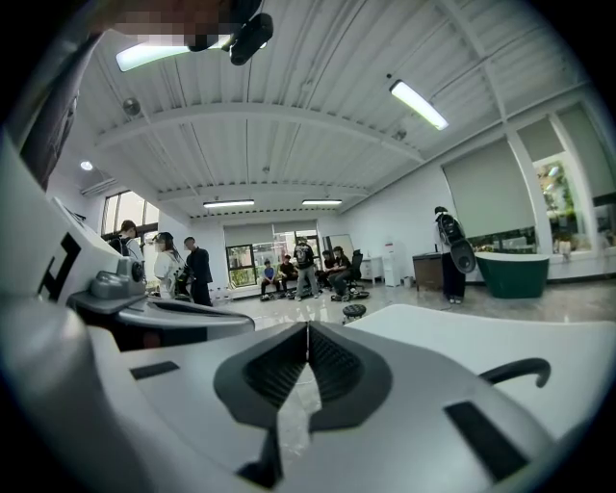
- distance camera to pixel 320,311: 2.661 m
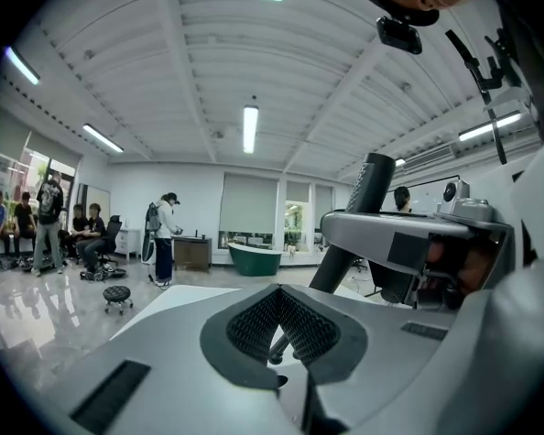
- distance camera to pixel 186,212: 3.349 m
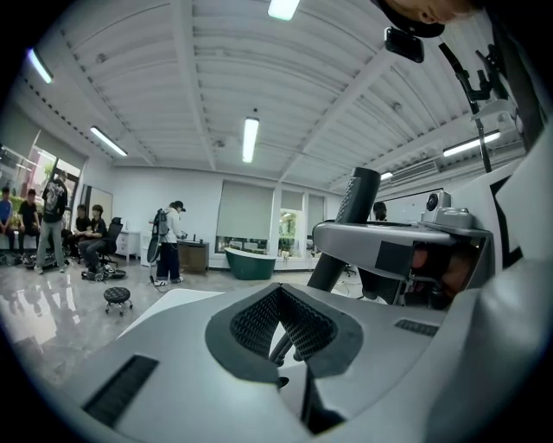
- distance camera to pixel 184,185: 3.154 m
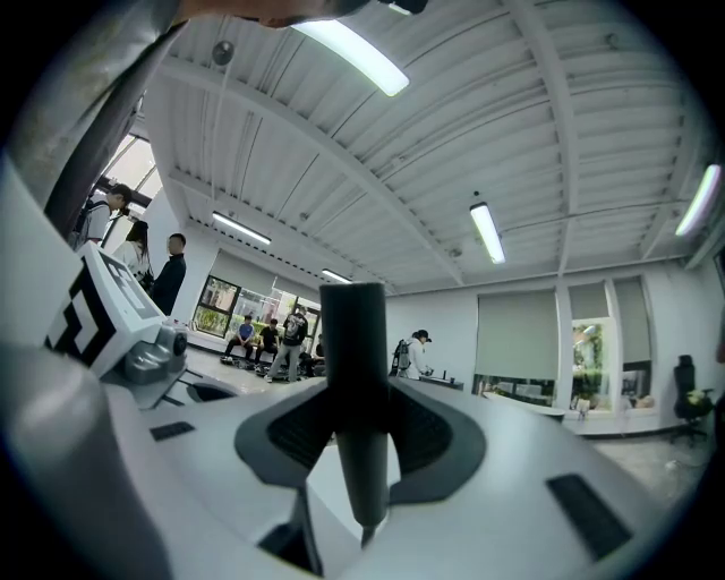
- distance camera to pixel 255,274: 4.262 m
